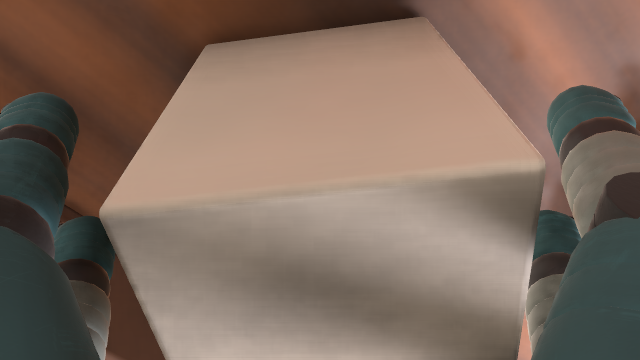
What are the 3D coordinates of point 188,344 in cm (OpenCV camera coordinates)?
(-2.5, 3.1, 9.0)

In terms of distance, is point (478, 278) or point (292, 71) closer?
point (478, 278)

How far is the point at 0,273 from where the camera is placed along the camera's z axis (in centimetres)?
5.8

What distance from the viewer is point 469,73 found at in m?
0.101

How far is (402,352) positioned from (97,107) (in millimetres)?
128

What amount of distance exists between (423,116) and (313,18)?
0.241 ft

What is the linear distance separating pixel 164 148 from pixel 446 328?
0.063 metres

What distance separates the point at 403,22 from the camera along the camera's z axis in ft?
0.462

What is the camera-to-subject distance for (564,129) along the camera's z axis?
0.105 metres

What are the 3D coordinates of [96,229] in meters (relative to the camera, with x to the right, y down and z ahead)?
(-0.062, 0.014, 0.130)

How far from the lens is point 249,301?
0.275 feet

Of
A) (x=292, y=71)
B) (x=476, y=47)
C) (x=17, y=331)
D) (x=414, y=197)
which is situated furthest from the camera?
(x=476, y=47)

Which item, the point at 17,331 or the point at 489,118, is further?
the point at 489,118

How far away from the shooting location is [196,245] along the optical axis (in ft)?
0.252

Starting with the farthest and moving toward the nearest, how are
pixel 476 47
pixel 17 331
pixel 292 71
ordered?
1. pixel 476 47
2. pixel 292 71
3. pixel 17 331

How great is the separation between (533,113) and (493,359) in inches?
3.92

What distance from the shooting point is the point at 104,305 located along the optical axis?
112mm

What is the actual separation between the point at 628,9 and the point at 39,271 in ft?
0.553

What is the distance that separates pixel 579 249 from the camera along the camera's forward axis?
2.74 inches

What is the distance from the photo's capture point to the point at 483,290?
0.273ft

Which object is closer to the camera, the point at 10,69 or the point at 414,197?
the point at 414,197

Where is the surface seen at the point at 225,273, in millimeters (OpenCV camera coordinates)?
(-16, 16, 80)

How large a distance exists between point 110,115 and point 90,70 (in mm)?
16
